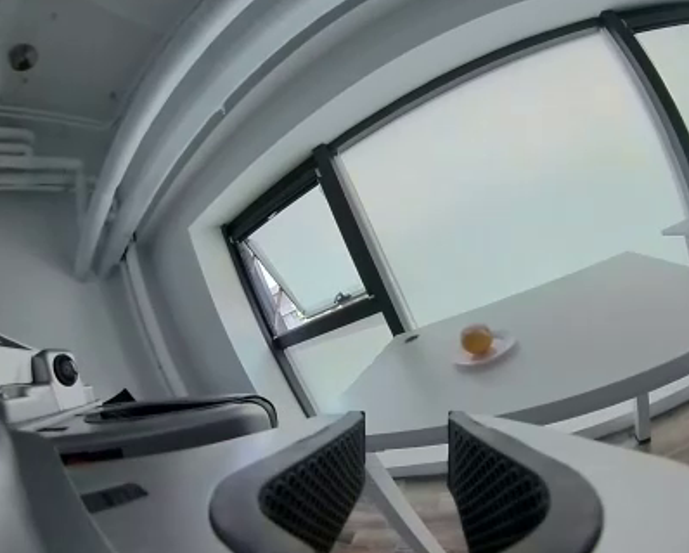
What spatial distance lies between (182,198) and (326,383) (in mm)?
1453

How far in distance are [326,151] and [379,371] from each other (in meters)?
1.080

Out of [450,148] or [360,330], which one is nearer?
[450,148]

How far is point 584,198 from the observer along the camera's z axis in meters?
0.789

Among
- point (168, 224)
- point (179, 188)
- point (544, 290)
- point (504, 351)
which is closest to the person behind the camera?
point (504, 351)

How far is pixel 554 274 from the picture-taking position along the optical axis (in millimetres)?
908

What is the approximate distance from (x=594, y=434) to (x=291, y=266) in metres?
1.834

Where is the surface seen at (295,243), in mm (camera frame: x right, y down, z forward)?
(-308, -203, 1643)

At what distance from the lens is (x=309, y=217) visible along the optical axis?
5.014 ft

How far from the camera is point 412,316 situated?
128.6 centimetres

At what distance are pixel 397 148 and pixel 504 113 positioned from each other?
525mm

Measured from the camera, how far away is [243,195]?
1.453 metres

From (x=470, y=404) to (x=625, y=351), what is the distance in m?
0.245

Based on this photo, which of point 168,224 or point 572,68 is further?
point 168,224

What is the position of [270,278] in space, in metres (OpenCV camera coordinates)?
(-0.509, 0.012, 1.833)

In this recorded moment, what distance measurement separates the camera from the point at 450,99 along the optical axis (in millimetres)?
1003

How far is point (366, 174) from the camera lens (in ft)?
4.192

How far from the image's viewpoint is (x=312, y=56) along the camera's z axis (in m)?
0.938

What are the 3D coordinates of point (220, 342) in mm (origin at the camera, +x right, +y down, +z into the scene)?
(-753, 387, 1542)

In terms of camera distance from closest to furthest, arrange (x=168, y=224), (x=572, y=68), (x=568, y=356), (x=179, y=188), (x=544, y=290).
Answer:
1. (x=568, y=356)
2. (x=544, y=290)
3. (x=572, y=68)
4. (x=179, y=188)
5. (x=168, y=224)

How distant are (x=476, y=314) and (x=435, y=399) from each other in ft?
1.430

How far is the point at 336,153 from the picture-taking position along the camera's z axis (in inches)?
51.29
